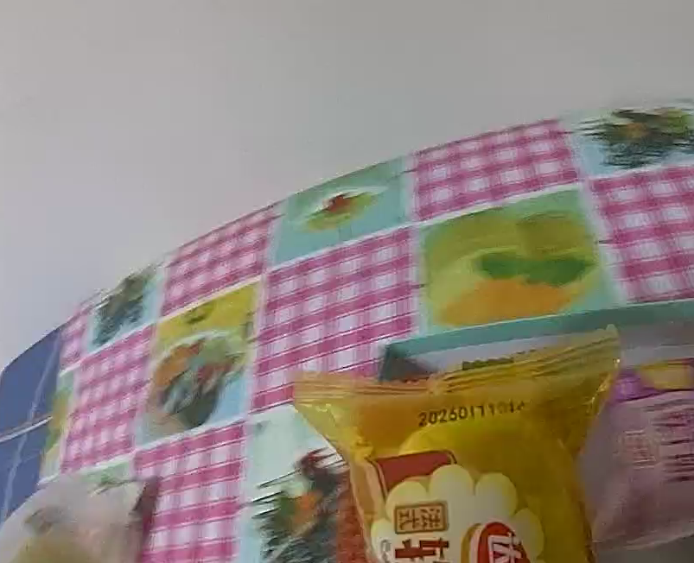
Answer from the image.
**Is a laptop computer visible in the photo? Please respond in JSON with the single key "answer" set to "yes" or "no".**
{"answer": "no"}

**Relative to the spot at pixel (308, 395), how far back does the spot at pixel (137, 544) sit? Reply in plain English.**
The distance from the camera to the spot at pixel (137, 544) exceeds that to the spot at pixel (308, 395) by 20.1 cm.

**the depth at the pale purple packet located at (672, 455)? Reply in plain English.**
From the lens, the pale purple packet located at (672, 455) is about 15.2 cm away.

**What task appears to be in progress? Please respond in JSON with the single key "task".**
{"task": "handling packaged food items on a table, possibly moving them into or out of a box"}

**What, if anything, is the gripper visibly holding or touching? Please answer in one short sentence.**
No gripper fingers are visible, so it cannot be confirmed that anything is being held or touched.

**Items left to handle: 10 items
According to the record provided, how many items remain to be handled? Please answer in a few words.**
10 items

